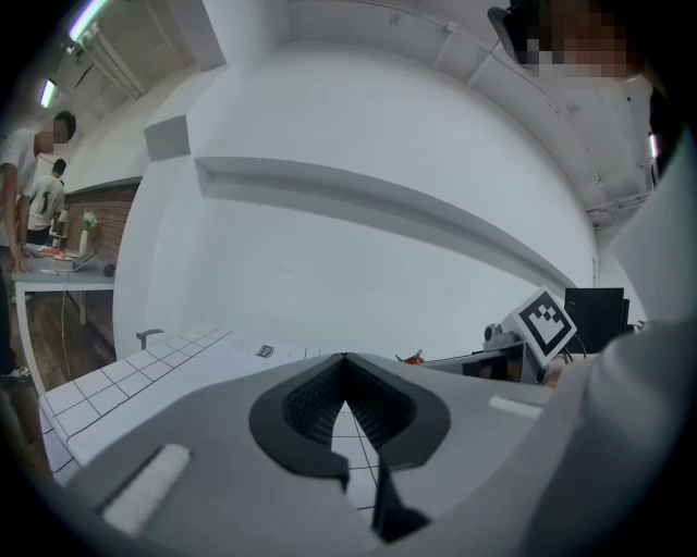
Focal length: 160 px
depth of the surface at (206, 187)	0.659 meters.
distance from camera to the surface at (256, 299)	0.685 meters.
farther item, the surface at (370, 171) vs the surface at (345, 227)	The surface at (345, 227).
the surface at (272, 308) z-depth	0.692 meters.
